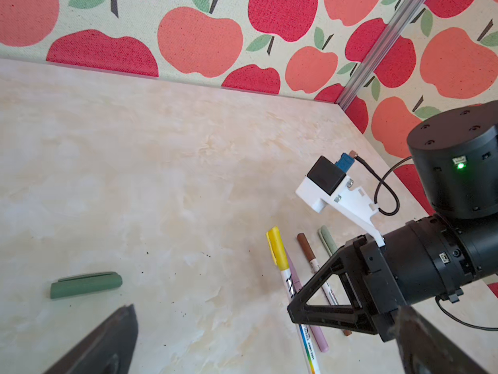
Input: Horizontally, relative to the yellow cap near [275, 236], is the stubby dark green plastic cap near [92, 282] left or right in the picture?
Output: Left
Input: Would 0.33 m of travel straight ahead put the fingertips further forward than the yellow cap near [275, 236]?
Output: Yes
